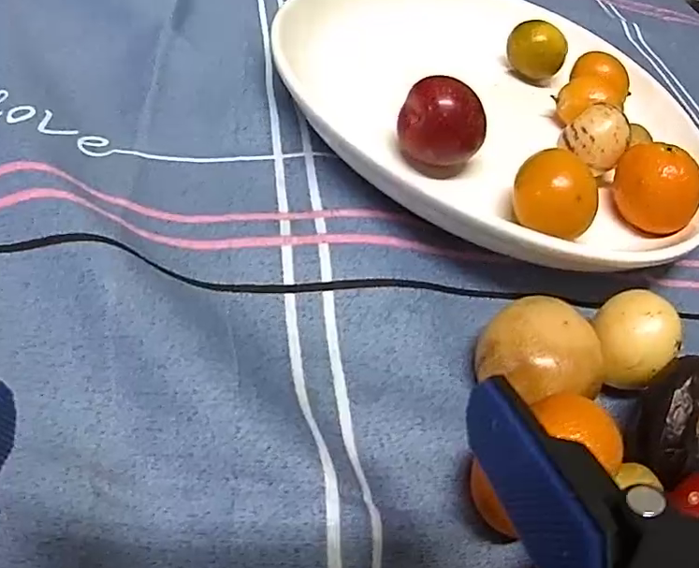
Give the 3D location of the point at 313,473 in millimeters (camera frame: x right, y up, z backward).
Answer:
(-8, -53, -154)

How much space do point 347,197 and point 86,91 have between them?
0.143m

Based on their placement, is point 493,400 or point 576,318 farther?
point 576,318

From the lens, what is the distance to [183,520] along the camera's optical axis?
143mm

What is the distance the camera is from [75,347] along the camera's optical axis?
6.55 inches

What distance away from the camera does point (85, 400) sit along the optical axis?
0.516ft

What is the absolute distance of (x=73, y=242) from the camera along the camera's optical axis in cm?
18.4

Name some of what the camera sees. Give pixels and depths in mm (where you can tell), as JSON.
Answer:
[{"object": "red apple", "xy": [441, 121], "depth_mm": 229}, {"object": "orange", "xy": [580, 427]}, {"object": "white oval plate", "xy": [332, 24], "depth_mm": 304}]

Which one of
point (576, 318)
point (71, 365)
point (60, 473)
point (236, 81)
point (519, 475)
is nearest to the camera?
point (519, 475)

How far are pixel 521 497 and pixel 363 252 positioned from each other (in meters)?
0.131

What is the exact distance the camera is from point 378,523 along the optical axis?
153mm

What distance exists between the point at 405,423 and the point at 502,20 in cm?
29.7

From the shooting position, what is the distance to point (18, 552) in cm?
12.4

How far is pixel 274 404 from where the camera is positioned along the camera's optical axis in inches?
6.62

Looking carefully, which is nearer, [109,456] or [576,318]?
[109,456]

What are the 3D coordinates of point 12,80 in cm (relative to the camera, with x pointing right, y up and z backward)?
(-17.4, 10.5, -24.9)

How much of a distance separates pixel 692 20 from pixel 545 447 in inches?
23.89

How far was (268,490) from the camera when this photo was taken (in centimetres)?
15.1
